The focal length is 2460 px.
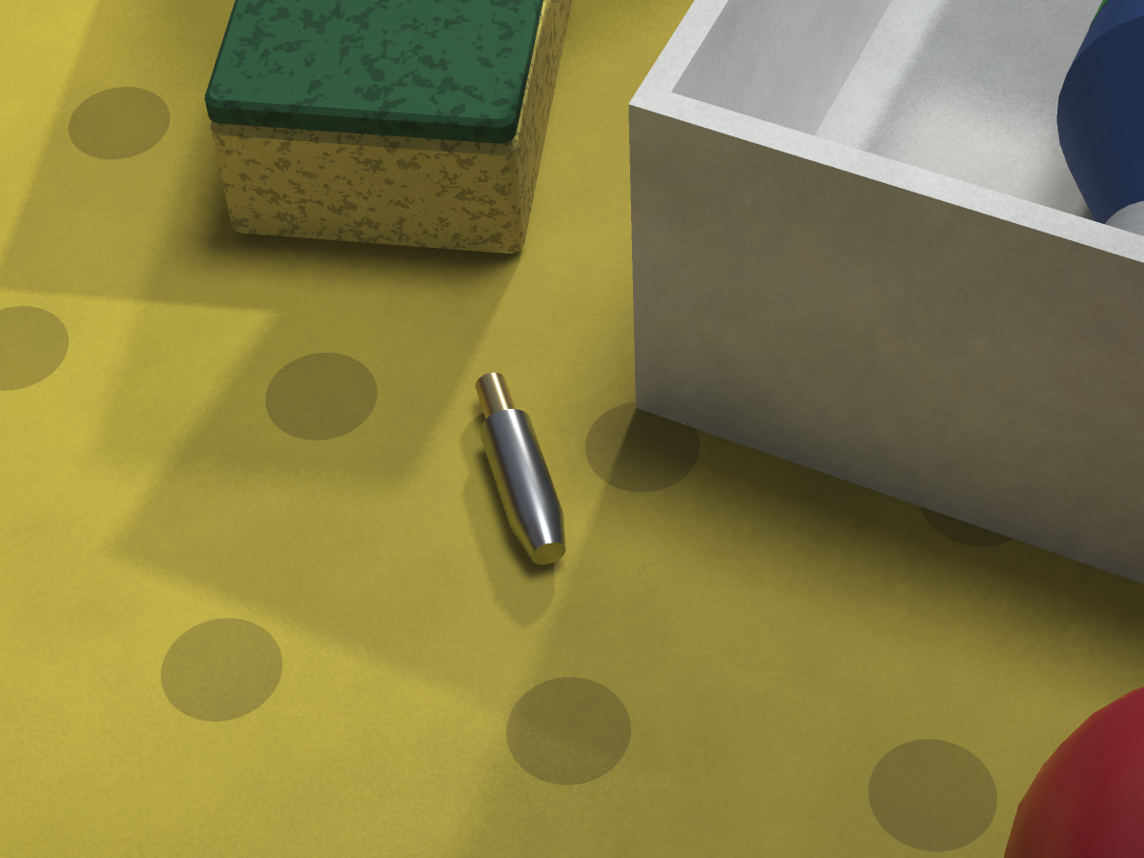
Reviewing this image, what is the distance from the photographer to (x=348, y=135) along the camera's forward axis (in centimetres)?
43.8

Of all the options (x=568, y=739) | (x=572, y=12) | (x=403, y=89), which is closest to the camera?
(x=568, y=739)

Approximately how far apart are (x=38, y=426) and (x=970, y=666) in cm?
16.9

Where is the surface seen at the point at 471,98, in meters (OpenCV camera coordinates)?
(-0.018, -0.058, 0.433)

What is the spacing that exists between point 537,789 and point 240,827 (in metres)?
0.047

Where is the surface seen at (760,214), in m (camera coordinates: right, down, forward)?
(0.029, -0.033, 0.382)

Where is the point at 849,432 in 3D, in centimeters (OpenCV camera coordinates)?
(4.7, 0.1, 41.3)

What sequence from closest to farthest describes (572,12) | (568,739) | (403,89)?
(568,739) < (403,89) < (572,12)

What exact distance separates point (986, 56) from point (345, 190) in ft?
0.428

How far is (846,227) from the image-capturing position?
37.5cm

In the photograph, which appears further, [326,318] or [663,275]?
[326,318]

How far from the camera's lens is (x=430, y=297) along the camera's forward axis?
1.486ft

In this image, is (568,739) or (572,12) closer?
(568,739)

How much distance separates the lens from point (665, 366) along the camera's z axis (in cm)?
42.2

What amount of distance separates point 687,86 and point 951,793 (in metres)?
0.118

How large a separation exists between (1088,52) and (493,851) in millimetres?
167

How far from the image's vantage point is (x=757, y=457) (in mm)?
428

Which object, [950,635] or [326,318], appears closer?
[950,635]

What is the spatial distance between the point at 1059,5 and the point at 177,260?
18.2cm

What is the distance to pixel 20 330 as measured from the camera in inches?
17.78

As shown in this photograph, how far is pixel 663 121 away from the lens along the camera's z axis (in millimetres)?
375

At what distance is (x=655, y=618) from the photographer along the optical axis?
0.408 m

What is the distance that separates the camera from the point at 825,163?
1.203 ft
